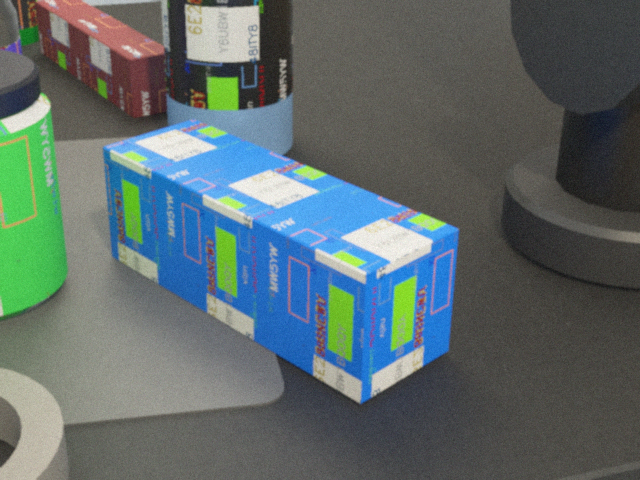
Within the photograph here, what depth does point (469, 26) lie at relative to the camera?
102.8 cm

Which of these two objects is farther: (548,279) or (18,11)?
(18,11)

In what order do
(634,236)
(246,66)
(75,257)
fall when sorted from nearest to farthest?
(634,236)
(75,257)
(246,66)

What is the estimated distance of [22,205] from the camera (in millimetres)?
502

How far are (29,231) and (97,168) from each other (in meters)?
0.192

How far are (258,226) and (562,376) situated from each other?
160mm

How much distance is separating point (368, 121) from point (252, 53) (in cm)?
14.5

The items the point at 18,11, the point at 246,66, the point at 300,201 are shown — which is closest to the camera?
the point at 300,201

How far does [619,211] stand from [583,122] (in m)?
0.053

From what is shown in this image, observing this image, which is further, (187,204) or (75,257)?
(75,257)

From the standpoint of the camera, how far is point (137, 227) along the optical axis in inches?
21.84

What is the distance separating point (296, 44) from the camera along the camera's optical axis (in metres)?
0.965

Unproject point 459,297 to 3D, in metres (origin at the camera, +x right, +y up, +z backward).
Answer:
(0.075, -0.031, -0.554)

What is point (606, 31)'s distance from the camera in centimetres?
51.5

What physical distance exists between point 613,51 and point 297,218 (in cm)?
18.0

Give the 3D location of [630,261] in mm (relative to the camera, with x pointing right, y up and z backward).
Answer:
(165, -11, -552)

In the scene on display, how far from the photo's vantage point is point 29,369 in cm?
48.6

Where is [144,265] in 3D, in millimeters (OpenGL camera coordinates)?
(-95, -14, -562)

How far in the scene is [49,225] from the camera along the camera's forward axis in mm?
523

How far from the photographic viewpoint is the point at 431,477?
0.424 metres

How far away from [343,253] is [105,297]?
158 mm

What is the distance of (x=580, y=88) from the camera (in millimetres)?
540
